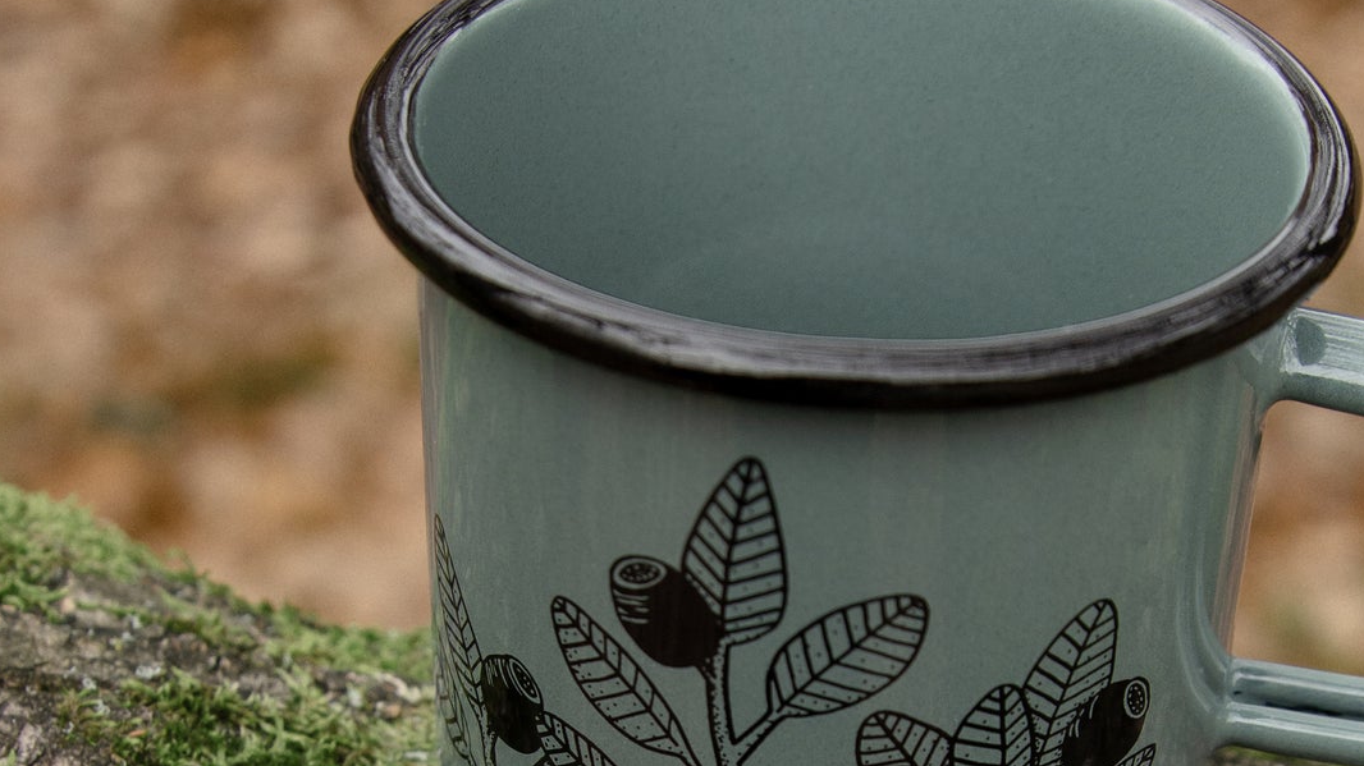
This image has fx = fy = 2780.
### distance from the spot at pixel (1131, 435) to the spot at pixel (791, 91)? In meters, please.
0.078 meters.

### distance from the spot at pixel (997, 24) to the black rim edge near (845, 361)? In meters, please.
0.076 meters.

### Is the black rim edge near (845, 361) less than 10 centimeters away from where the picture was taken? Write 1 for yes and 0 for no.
0

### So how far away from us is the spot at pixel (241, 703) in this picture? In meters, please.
0.290 meters.

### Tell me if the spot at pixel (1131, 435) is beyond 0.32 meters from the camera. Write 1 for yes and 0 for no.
0

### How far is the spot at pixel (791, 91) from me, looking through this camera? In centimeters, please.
29.4 centimeters.

